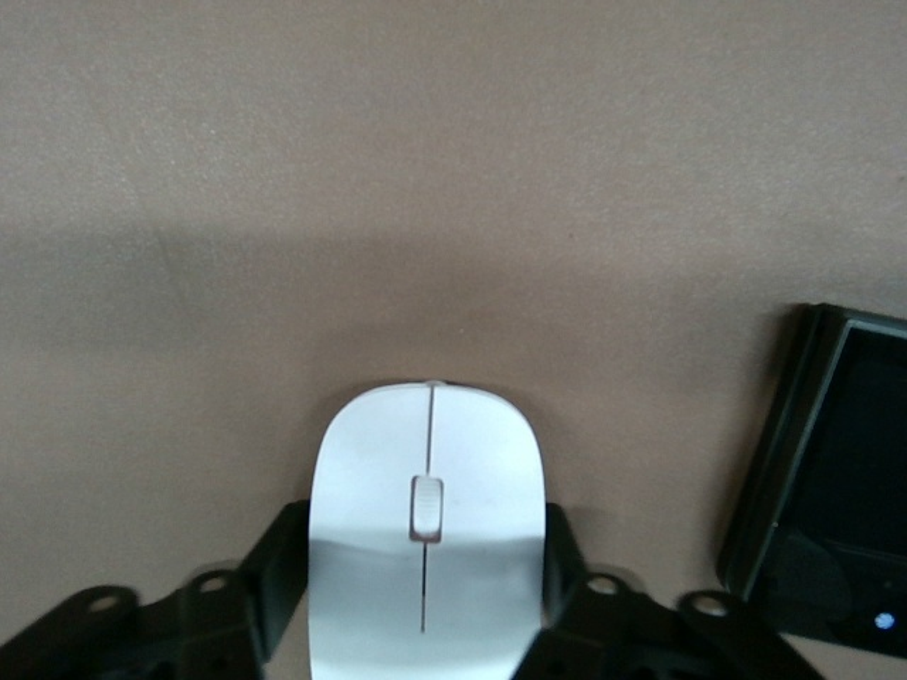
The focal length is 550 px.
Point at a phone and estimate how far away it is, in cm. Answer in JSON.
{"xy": [834, 510], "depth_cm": 13.1}
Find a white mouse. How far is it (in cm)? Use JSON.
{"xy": [427, 482], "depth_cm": 12.9}
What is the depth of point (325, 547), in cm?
12.9
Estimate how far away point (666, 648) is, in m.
0.103
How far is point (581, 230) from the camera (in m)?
0.131
